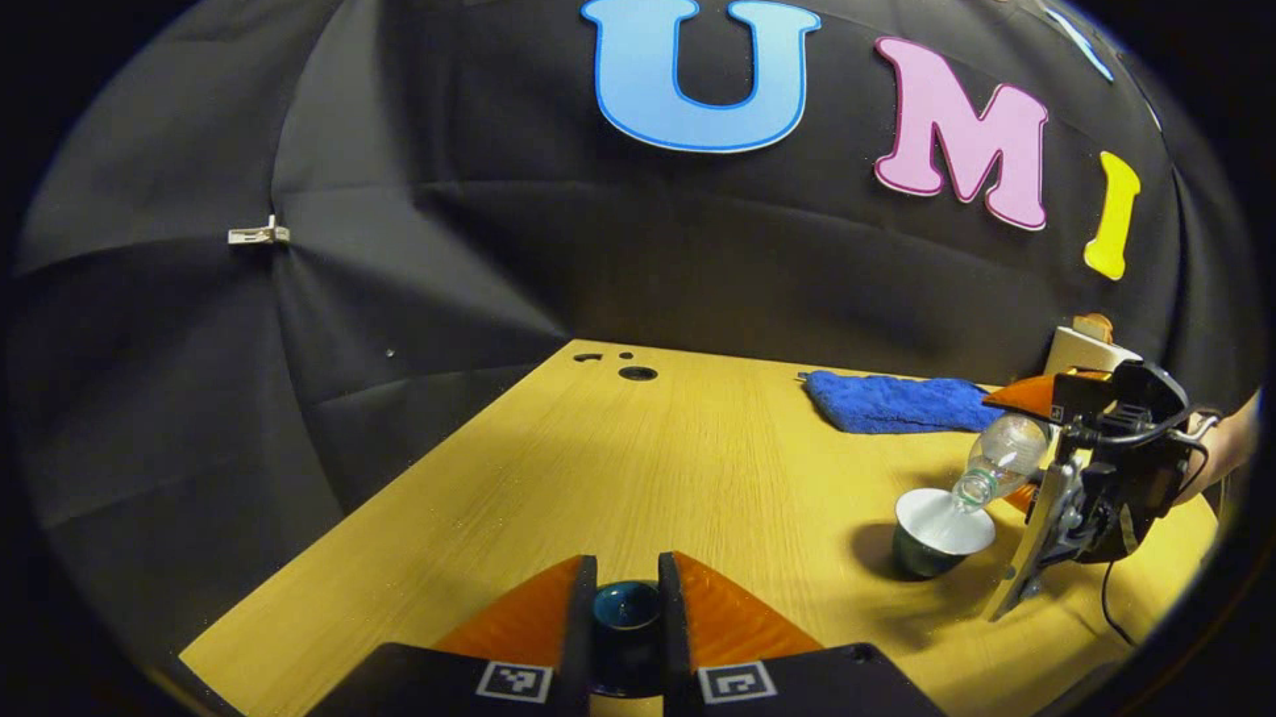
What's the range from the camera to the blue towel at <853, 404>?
45.1 centimetres.
